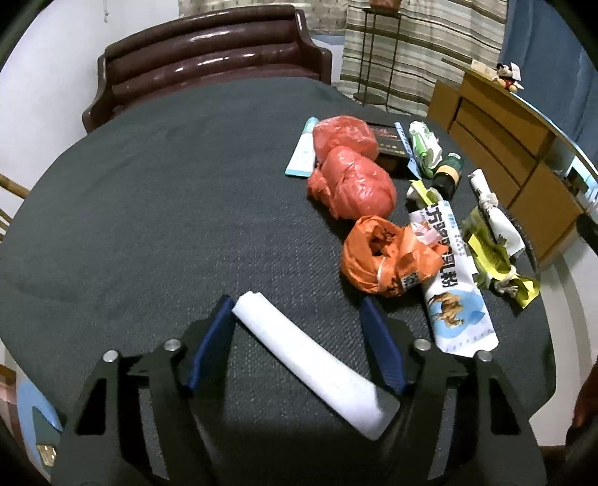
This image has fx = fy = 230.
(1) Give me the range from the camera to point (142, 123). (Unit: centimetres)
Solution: 27.9cm
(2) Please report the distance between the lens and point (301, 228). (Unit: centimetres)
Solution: 15.1cm
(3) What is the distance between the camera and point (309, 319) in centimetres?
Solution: 11.5cm
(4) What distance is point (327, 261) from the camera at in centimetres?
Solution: 13.6cm
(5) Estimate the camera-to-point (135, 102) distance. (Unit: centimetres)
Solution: 115.0cm
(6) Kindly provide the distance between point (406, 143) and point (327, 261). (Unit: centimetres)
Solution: 16.1cm
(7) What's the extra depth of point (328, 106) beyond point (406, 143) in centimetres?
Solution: 7.3cm
